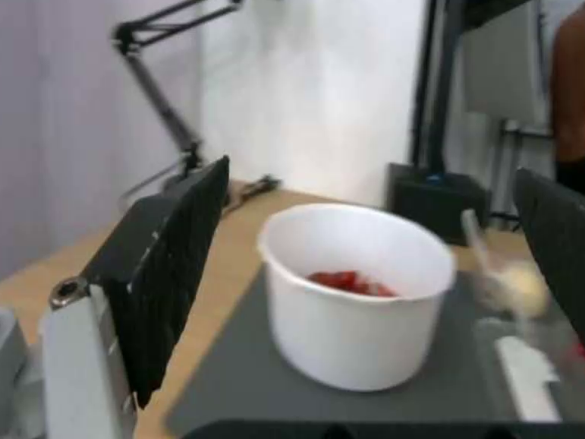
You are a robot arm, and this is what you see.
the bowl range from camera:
350 mm
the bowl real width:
195 mm
